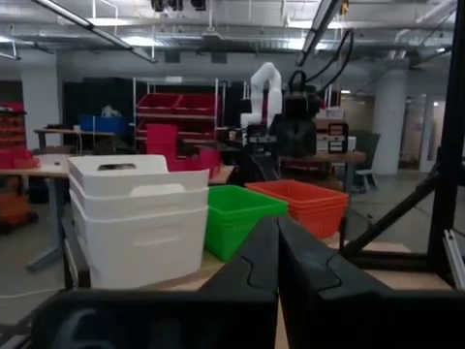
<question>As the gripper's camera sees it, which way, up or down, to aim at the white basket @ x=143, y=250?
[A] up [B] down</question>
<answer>[B]</answer>
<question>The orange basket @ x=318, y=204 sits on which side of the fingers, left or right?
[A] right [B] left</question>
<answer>[A]</answer>
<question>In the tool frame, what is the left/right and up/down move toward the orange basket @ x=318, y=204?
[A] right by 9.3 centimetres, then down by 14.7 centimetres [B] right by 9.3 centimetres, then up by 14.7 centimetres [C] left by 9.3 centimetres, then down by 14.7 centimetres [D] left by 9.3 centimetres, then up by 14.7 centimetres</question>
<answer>[A]</answer>
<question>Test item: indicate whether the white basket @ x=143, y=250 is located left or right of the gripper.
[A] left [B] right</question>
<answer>[A]</answer>
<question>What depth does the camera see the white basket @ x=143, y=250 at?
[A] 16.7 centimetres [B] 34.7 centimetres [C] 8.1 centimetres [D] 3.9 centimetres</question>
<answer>[B]</answer>
